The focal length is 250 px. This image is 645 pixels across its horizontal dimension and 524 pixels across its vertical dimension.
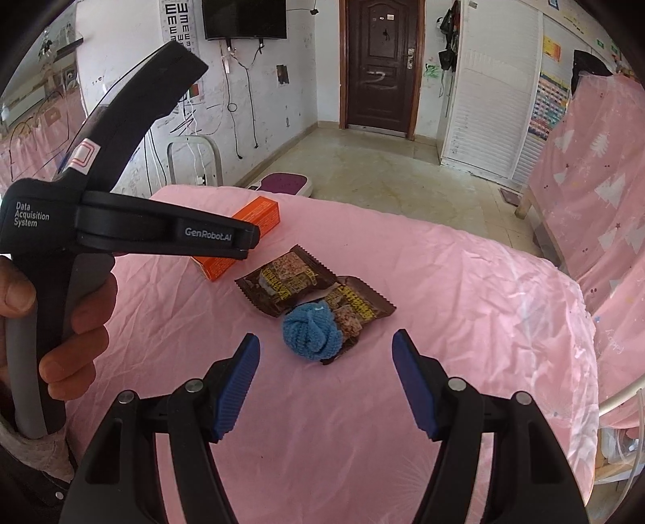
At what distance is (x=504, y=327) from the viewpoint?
14.6 centimetres

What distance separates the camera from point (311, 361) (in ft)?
0.47

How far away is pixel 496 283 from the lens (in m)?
0.17

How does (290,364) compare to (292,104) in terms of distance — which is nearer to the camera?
(290,364)

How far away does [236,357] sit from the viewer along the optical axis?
0.09 m

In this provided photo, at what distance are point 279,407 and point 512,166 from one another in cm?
265.2

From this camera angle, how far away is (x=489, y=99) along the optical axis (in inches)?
52.95

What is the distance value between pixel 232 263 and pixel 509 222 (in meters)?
1.99

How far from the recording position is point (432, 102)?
199.6cm

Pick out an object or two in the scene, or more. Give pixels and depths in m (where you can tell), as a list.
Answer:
- blue knitted ball [313, 337]: 0.122 m
- orange carton [262, 214]: 0.206 m
- white rack [621, 395]

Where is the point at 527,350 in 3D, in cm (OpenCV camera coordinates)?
(15.3, 5.6, 13.2)

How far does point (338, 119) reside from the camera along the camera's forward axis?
251.8 centimetres

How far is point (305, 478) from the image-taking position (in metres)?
0.10

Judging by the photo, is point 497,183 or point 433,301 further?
point 497,183

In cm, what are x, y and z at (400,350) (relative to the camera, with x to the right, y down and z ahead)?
(3.4, 3.3, 10.2)

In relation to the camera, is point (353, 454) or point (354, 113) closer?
point (353, 454)

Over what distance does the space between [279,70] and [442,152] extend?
1638 mm

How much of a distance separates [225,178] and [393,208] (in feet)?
3.66
